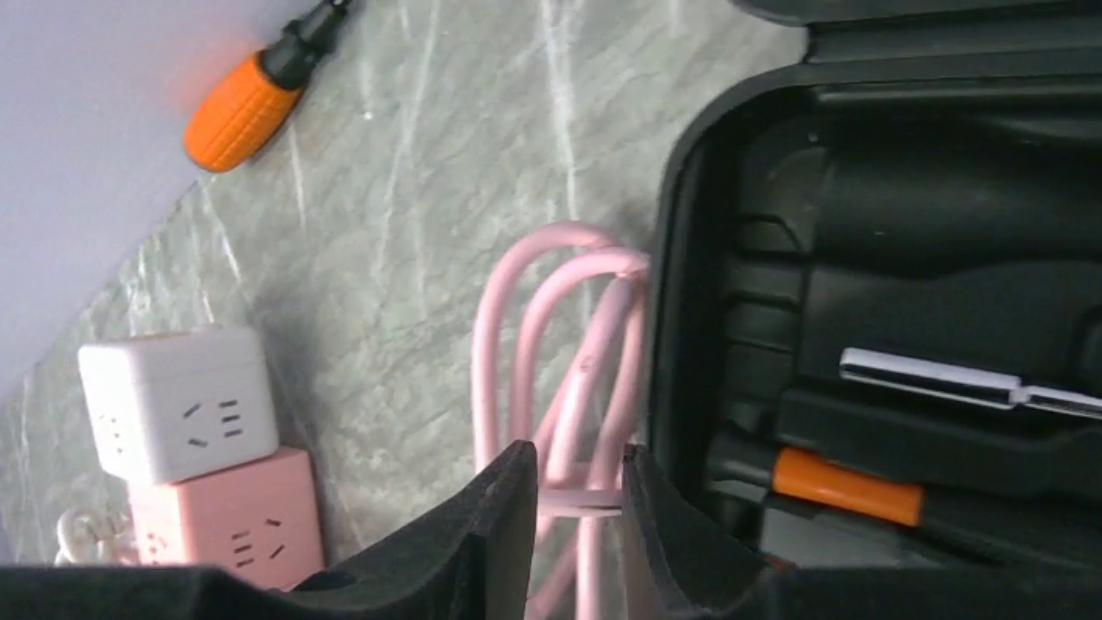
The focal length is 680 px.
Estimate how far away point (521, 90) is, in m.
0.22
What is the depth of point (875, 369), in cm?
14.3
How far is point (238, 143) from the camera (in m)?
0.29
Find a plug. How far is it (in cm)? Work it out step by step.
Pixel: (176, 387)
Opposite edges: (167, 334), (191, 478)
Span in the image = sqrt((191 - 167)^2 + (478 - 334)^2) = 146 px
True span: about 5.9 cm
Distance = focal length * true span / span in the image = 680 * 5.9 / 146 = 27.5 cm
